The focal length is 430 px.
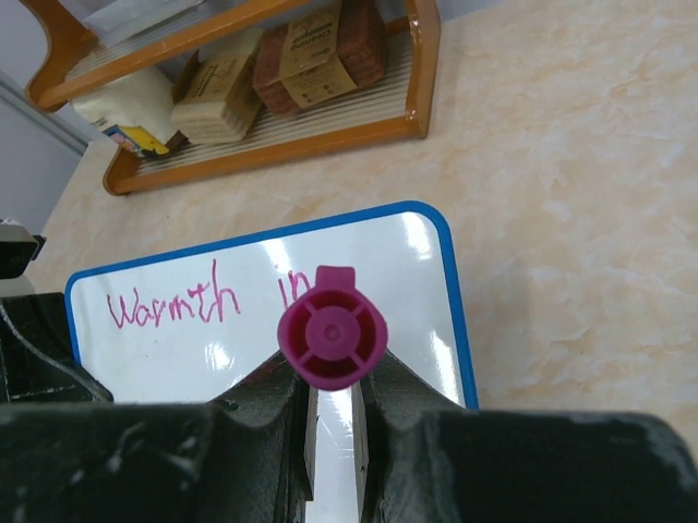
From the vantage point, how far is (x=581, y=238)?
314 mm

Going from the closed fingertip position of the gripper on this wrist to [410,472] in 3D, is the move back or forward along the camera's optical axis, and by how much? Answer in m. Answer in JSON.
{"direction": "back", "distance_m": 0.102}

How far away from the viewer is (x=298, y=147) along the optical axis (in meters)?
0.48

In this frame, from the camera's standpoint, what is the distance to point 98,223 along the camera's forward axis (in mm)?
660

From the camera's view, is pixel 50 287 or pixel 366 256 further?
pixel 50 287

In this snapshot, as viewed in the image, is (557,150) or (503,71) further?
(503,71)

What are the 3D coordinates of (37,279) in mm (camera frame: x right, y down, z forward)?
(-492, 23, 667)

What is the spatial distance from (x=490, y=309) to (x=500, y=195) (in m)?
0.10

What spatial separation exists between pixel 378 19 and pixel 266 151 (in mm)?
199

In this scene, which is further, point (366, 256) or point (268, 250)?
point (268, 250)

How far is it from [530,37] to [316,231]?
35.2 cm

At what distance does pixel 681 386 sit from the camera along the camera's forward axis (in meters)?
0.25

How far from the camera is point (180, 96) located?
562 millimetres

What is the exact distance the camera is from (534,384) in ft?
0.93

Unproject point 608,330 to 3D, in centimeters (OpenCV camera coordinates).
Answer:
(17.0, 4.3, 27.8)

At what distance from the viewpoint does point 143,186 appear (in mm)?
611

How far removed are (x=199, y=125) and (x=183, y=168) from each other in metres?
0.06

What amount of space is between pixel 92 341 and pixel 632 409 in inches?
14.67

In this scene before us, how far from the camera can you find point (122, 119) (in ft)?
1.84

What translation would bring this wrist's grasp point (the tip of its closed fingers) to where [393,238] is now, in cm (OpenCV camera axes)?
(2.7, -3.4, 7.8)

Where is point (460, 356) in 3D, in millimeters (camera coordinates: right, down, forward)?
(56, 46, 215)

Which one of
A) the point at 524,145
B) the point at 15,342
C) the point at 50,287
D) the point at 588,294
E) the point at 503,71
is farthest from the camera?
the point at 50,287

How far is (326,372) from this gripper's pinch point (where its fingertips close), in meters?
0.08

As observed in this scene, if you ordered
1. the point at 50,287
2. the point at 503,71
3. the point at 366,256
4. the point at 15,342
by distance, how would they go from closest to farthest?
1. the point at 366,256
2. the point at 15,342
3. the point at 503,71
4. the point at 50,287

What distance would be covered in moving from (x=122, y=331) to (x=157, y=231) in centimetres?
29.6

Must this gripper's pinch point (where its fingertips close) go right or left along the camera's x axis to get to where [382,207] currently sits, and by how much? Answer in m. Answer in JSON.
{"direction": "right", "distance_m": 0.022}

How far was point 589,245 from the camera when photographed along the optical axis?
1.015ft
